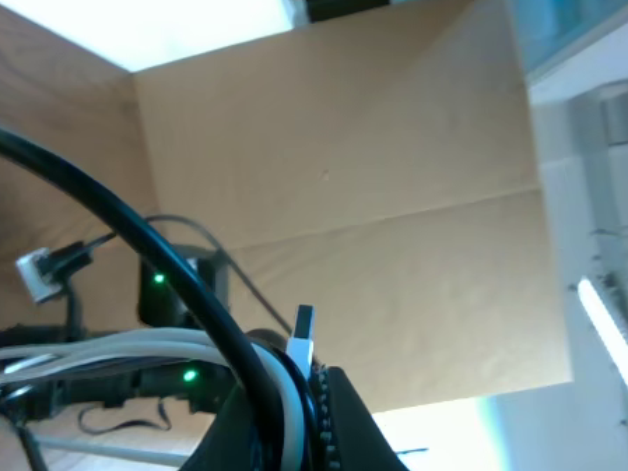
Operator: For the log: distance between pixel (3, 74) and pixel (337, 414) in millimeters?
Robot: around 687 mm
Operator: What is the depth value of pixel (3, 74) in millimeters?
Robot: around 570 mm
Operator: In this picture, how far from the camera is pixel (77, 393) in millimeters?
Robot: around 327 mm
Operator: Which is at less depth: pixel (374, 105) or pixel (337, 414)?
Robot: pixel (337, 414)
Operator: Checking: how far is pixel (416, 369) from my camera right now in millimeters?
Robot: around 937 mm
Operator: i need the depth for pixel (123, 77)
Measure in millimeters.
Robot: around 902 mm
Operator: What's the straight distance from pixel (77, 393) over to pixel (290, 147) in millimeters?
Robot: around 677 mm
